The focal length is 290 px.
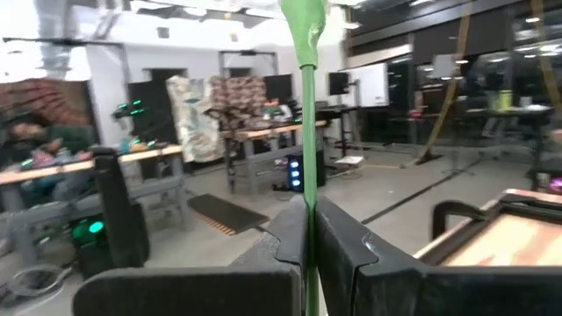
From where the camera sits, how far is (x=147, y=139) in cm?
292.1

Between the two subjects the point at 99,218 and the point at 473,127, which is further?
the point at 473,127

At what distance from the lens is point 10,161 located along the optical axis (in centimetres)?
230.5

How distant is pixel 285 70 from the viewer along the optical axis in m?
5.22

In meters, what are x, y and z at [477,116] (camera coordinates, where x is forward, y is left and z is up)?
(3.774, -2.589, 0.596)

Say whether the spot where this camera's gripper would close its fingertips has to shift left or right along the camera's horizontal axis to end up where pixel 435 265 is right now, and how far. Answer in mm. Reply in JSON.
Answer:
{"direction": "right", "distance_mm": 230}

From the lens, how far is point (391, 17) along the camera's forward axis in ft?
16.35

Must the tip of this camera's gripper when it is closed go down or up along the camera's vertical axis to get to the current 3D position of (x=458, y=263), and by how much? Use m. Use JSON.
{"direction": "down", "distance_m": 0.148}

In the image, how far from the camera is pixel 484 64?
160.60 inches

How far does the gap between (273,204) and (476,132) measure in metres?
3.40

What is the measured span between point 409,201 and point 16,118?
3.80 metres

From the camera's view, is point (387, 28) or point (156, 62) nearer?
point (156, 62)

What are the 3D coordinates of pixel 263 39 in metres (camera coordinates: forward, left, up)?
(5.289, 0.375, 2.254)

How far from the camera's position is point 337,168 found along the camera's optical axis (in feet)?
14.22

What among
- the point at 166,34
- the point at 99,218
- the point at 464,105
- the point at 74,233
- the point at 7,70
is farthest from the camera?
the point at 166,34

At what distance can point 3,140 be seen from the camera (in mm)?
2357

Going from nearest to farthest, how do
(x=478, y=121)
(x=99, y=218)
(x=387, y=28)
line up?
1. (x=99, y=218)
2. (x=478, y=121)
3. (x=387, y=28)

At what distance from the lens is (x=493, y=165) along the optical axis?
3.93 m

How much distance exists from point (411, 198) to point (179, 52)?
422.4 cm

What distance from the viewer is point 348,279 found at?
0.208 feet

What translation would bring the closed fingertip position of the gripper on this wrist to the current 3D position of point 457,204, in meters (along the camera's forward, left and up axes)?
(0.474, -0.348, -0.071)

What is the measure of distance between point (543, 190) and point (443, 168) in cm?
199.9

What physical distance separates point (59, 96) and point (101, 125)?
46.8cm

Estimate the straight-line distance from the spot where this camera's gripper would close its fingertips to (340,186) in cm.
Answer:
373.3

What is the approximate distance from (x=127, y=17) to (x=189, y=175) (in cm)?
269.9

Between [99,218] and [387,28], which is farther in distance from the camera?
[387,28]

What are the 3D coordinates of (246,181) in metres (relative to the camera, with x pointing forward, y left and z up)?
(3.991, 0.527, -0.287)
